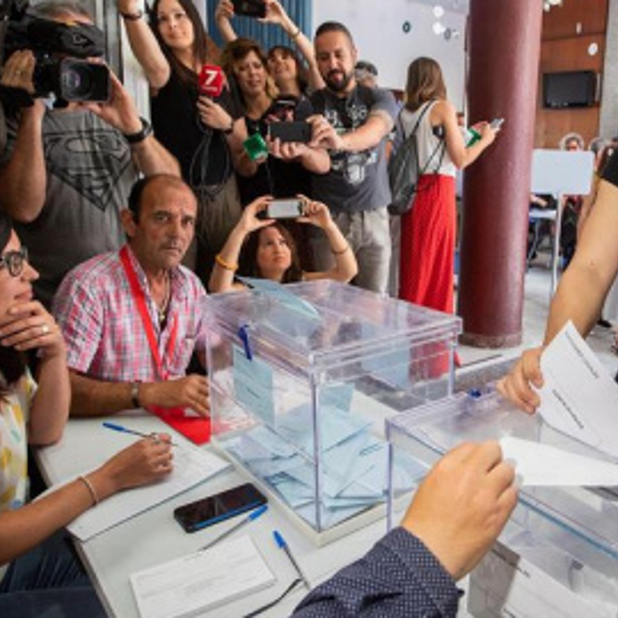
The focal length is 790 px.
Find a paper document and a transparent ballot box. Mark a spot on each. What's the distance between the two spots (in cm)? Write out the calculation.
Paper document: at (147, 495), depth ≈ 120.5 cm
Transparent ballot box: at (321, 392), depth ≈ 116.5 cm
Offset in the image plane ≈ 31.6 cm
Depth offset = 120.5 - 116.5 = 4.0 cm
Total distance = √(offset in the image plane² + depth offset²) = √(31.6² + 4.0²) = 31.9 cm
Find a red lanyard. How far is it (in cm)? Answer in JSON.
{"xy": [147, 317], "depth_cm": 166.7}
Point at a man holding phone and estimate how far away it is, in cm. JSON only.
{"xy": [351, 156], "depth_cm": 271.1}
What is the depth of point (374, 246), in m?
2.930
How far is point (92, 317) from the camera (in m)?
1.612
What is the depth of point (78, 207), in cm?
207.1
